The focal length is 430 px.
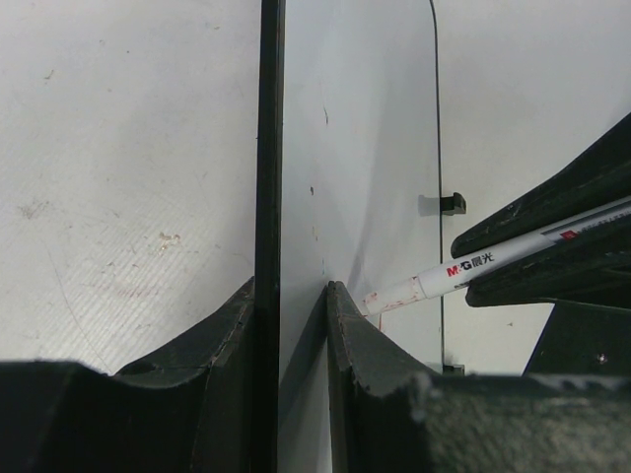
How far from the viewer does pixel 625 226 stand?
0.371ft

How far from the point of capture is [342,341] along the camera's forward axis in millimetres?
91

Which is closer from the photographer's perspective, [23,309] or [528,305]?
[23,309]

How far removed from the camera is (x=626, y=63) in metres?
0.513

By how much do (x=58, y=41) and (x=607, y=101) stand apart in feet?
1.845

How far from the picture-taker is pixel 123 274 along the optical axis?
1.035ft

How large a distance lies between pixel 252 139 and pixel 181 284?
0.433 ft

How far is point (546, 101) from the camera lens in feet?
1.530

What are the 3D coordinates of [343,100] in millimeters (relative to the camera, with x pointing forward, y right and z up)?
(173, 11, 55)

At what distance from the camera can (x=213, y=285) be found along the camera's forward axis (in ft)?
1.100

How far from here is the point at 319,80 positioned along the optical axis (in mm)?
151

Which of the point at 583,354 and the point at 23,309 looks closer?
the point at 23,309

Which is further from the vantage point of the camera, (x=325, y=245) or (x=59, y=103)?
(x=59, y=103)

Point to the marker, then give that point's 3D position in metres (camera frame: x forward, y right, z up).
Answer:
(476,264), at (0.138, 0.052, -0.009)

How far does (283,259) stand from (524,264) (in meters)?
0.072

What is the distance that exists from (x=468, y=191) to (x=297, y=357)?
0.348 metres

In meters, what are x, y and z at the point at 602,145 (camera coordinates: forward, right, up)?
(0.120, 0.081, 0.026)

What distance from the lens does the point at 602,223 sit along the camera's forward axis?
0.120 meters
